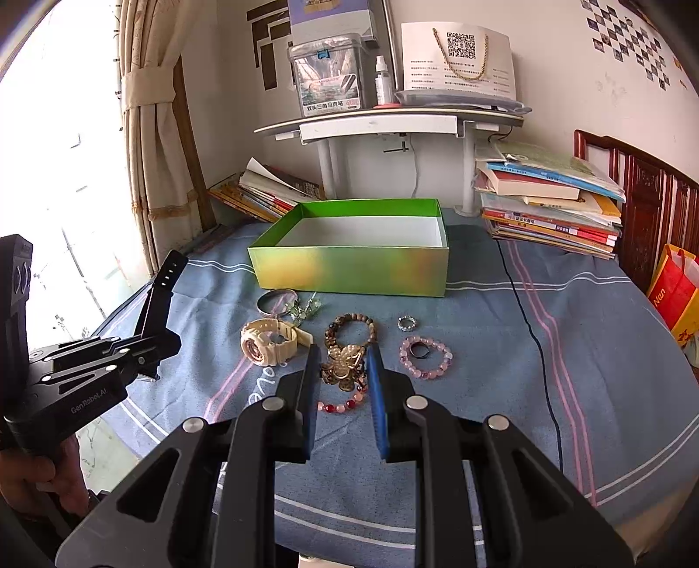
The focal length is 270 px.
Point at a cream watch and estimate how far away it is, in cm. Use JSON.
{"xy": [258, 348], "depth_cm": 26.1}
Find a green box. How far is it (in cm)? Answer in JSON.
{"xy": [348, 229], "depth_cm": 50.6}
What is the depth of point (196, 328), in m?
0.337
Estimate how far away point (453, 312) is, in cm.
31.3
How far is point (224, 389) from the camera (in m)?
0.250
